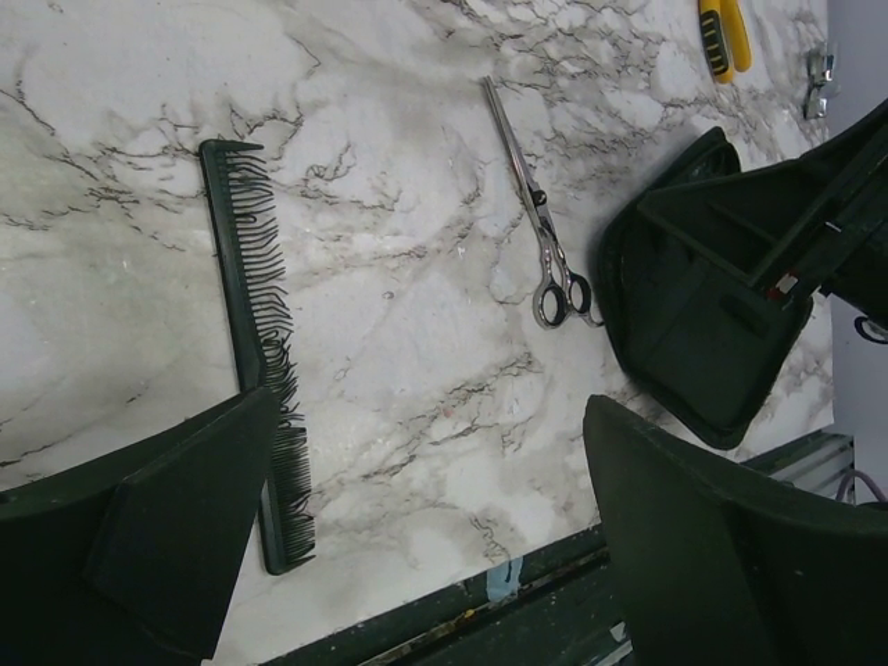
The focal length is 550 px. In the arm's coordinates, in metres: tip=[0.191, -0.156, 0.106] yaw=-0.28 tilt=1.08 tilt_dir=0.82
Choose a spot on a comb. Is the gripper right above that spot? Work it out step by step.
Comb: pixel (257, 333)
Where the gripper would land: (283, 391)
Gap right in the image ≈ -0.012 m
Gap up in the image ≈ 0.024 m
Image right, in the arm's axes = (cos(yaw), sin(yaw)) = (cos(-0.28), sin(-0.28)) = (0.961, -0.276)
Image up, in the arm's axes = (-sin(yaw), cos(yaw)) = (0.276, 0.961)
Move = gap right * image right + gap up * image up = -0.012 * (0.961, -0.276) + 0.024 * (0.276, 0.961) = (-0.005, 0.026) m
New position = tip + move = (0.191, -0.156) + (-0.005, 0.026) = (0.186, -0.130) m
Distance to move = sqrt((-0.005)^2 + 0.026^2) = 0.026 m
Lined up (within 0.02 m)? 0.026 >= 0.02, so no
